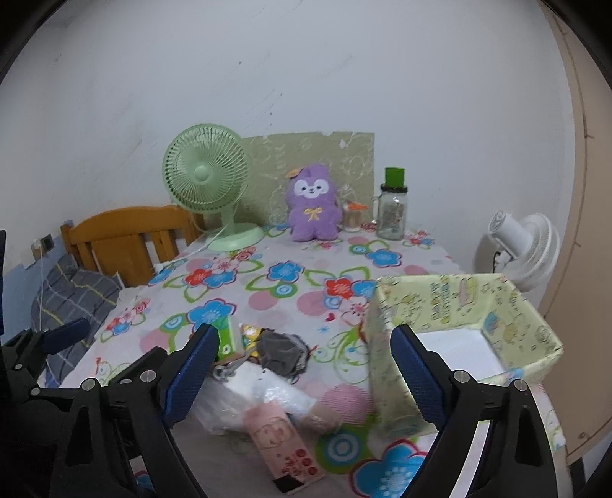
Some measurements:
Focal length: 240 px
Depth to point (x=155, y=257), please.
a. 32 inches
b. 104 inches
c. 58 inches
a
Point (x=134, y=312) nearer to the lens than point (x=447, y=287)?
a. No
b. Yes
a
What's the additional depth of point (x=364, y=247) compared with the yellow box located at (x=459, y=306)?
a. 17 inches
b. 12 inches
b
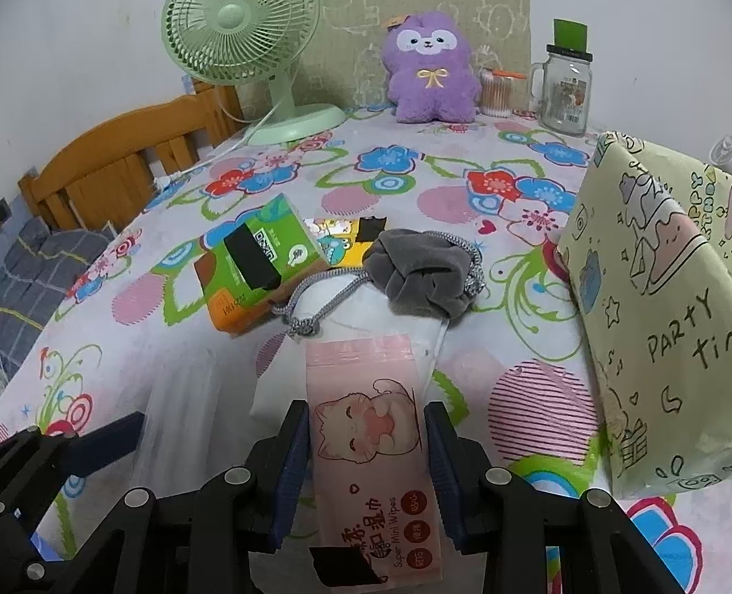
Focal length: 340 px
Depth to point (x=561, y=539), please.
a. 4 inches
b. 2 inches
b
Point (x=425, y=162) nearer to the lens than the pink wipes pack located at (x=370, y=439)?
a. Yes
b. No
b
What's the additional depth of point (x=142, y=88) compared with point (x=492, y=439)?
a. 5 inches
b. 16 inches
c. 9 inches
b
